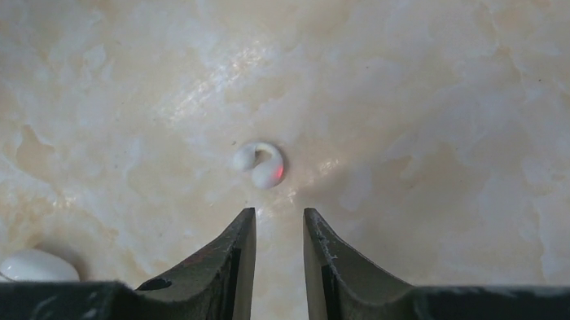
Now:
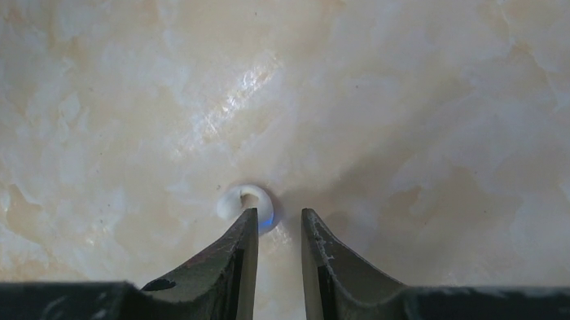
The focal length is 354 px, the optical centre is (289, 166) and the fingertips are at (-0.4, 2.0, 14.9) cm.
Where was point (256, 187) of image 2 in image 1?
[270, 145]
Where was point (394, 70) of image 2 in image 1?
[400, 57]
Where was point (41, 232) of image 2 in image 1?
[52, 172]
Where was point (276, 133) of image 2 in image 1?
[292, 100]
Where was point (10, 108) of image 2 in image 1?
[32, 51]
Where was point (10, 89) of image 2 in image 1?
[33, 32]
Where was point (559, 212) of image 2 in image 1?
[517, 185]
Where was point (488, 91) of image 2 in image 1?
[474, 82]
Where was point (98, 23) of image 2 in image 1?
out of view
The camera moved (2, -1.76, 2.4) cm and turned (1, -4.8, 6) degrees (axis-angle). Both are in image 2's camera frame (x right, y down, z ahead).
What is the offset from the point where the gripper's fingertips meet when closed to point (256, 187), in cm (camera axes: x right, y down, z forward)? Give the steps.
Same point in image 1: (270, 145)
Lens distortion: small
Without the rotation = (270, 145) rotated by (-1, 4.8, -6) degrees = (298, 152)
Shift in x = 298 − 256 = 42 px
Pixels from centre = 298 − 289 = 9 px
Depth = (focal length × move right − pixels from centre × move ahead) / shift = (354 × 2 − 9 × 2.4) / 42 = (708 − 21.6) / 42 = 686.4 / 42 = 16.3 cm
Right of the camera = (x − centre x) × depth / focal length = (256 − 289) × 16.3 / 354 = -1.5 cm
Down from the camera = (y − centre y) × depth / focal length = (187 − 166) × 16.3 / 354 = 1.0 cm
From the fingertips = (right, down, depth) − fingertips = (-1.5, 1.0, 16.3) − (-0.4, 2.0, 14.9) = (-1.1, -1.0, 1.4) cm
Would the fingertips close on that exact spot? no
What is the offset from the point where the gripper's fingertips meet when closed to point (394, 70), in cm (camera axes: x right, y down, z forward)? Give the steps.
Same point in image 1: (400, 57)
Lens distortion: small
Without the rotation = (400, 57) rotated by (-1, 4.8, -6) degrees = (421, 48)
Shift in x = 421 − 394 = 27 px
Pixels from centre = 421 − 289 = 132 px
Depth = (focal length × move right − pixels from centre × move ahead) / shift = (354 × 2 − 132 × 2.4) / 27 = (708 − 316.8) / 27 = 391.2 / 27 = 14.5 cm
Right of the camera = (x − centre x) × depth / focal length = (394 − 289) × 14.5 / 354 = 4.3 cm
Down from the camera = (y − centre y) × depth / focal length = (70 − 166) × 14.5 / 354 = -3.9 cm
From the fingertips = (right, down, depth) − fingertips = (4.3, -3.9, 14.5) − (-0.4, 2.0, 14.9) = (4.7, -5.9, -0.4) cm
Would the fingertips close on that exact spot? no
